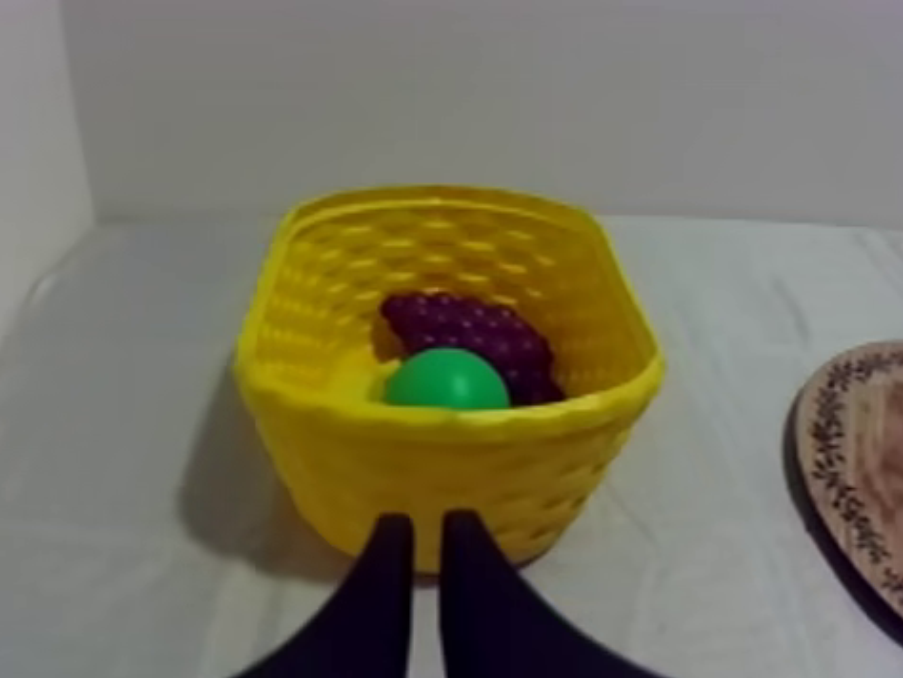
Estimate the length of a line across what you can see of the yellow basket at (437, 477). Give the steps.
Real size ~ 18.6 cm
Edges: (246, 317), (632, 430)
Size in pixels = sqrt((632 - 246)**2 + (430 - 317)**2) = 402 px
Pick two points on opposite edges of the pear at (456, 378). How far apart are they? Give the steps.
Real size ~ 5.8 cm
Edges: (389, 378), (500, 378)
Size in pixels = 500 - 389 = 111 px
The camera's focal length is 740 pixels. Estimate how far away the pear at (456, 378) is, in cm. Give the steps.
Depth = focal length * real size / size in pixels = 740 * 5.8 / 111 = 38.7 cm
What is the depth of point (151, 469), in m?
0.41
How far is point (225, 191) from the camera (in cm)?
69.8
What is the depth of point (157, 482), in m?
0.41
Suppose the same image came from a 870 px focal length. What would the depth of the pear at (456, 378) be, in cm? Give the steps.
Depth = focal length * real size / size in pixels = 870 * 5.8 / 111 = 45.5 cm
